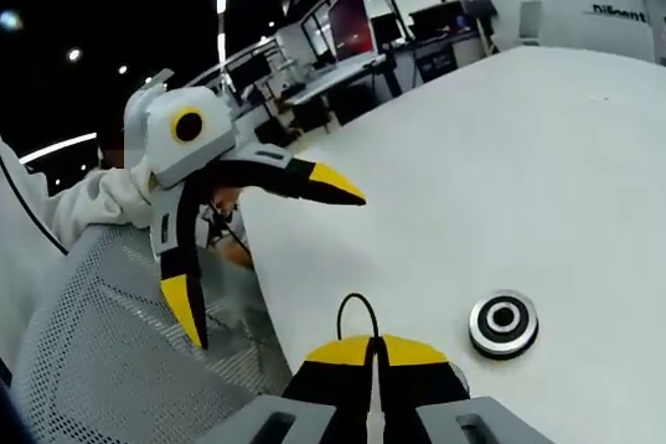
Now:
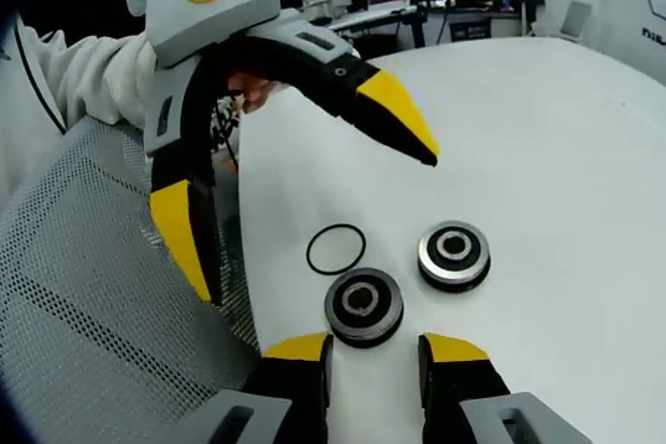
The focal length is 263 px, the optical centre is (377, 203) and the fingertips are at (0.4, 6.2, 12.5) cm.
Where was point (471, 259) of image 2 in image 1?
[520, 329]
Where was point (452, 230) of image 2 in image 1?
[498, 301]
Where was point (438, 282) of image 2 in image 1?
[490, 354]
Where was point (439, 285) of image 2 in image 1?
[491, 356]
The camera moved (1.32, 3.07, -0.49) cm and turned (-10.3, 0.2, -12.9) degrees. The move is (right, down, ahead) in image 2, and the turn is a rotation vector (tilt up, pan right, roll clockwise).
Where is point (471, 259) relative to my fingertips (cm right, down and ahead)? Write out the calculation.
Same point in image 1: (520, 329)
Lens distortion: too large to triangulate
Depth ≈ 13.6 cm
Right of the camera ≈ 5.2 cm
Down from the camera ≈ 3.1 cm
From the fingertips = (right, down, depth) − fingertips = (5.2, 3.1, 13.6) − (0.4, 6.2, 12.5) = (4.8, -3.1, 1.1) cm
Is that point where the fingertips would close? no
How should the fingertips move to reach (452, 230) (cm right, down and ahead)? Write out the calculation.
Same point in image 1: (498, 301)
Lens distortion: too large to triangulate
Depth ≈ 15.4 cm
Right of the camera = (x − centre x) × depth ÷ focal length = (452 − 377) × 15.4 ÷ 263 = 4.4 cm
Down from the camera = (y − centre y) × depth ÷ focal length = (230 − 203) × 15.4 ÷ 263 = 1.6 cm
From the fingertips = (right, down, depth) − fingertips = (4.4, 1.6, 15.4) − (0.4, 6.2, 12.5) = (4.0, -4.6, 2.9) cm
Is that point where the fingertips would close? no
